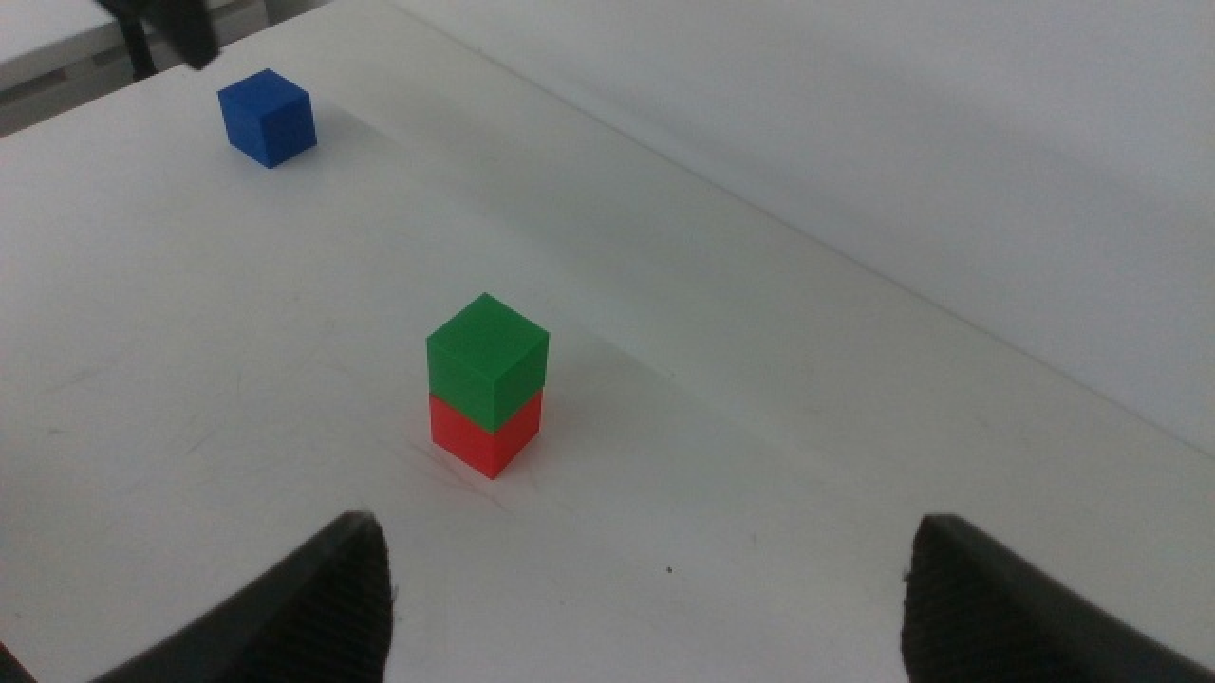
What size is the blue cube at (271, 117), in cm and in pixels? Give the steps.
True size ≈ 7.5 cm
Edges: (228, 136), (310, 100)
Apparent size = √((310 - 228)² + (136 - 100)²) = 90 px
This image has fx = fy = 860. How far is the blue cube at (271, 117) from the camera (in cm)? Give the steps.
Distance = focal length · true size / apparent size = 860 · 7.5 / 90 = 71.7 cm
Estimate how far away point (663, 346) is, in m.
0.63
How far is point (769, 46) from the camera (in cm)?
67.0
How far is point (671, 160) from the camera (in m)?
0.78
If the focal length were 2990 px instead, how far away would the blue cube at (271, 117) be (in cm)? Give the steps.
Distance = focal length · true size / apparent size = 2990 · 7.5 / 90 = 249.2 cm
